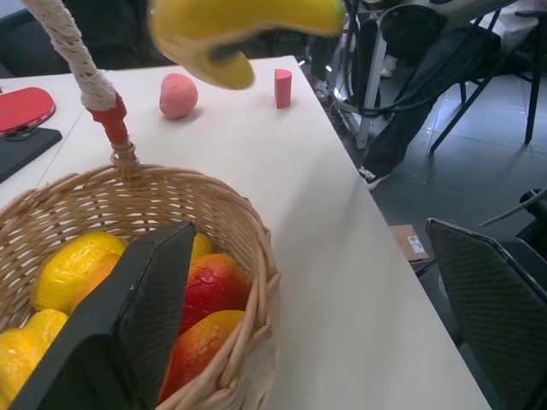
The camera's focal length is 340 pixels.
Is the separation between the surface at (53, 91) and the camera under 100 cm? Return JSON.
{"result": true}

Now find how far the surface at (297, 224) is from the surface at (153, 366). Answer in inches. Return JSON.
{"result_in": 11.7}

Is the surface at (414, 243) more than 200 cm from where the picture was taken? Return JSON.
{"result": false}

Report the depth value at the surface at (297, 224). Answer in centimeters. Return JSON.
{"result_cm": 36.1}

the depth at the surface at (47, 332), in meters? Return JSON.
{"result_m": 0.203}

